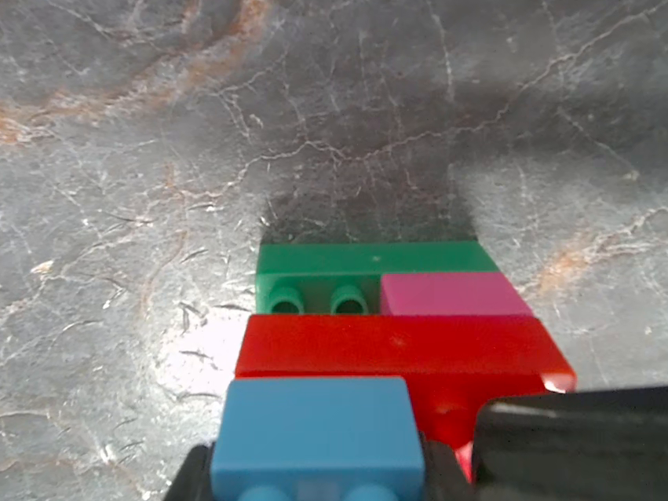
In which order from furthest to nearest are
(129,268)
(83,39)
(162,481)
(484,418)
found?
(162,481), (129,268), (83,39), (484,418)

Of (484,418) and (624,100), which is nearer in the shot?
(484,418)

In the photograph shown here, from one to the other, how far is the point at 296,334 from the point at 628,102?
107mm

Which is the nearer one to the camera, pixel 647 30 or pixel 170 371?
pixel 647 30

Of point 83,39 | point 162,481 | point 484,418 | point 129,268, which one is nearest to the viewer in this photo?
point 484,418

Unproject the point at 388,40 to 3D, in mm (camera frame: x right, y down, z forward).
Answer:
(14, -51, 131)

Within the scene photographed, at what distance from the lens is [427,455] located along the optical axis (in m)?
0.095

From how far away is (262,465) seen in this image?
0.081m

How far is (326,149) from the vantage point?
14.1 centimetres

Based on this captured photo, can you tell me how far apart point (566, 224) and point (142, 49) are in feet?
0.410

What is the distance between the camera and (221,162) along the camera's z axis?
0.140 meters

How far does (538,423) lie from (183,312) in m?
0.102

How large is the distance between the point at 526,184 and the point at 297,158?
64 mm

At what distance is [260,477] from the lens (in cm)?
8.1

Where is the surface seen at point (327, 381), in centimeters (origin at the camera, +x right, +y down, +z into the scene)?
(-0.1, 2.1, 9.7)

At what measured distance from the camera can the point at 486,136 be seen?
0.143 metres

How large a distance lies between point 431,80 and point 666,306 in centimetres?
9.9

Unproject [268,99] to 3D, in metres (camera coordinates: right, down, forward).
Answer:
(-0.017, -0.038, 0.135)

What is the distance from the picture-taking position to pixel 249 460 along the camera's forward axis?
8.2 cm

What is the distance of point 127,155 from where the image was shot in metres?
0.137

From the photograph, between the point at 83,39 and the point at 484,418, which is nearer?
the point at 484,418

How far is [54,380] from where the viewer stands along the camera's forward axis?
0.527 ft

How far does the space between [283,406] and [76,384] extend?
0.100 meters
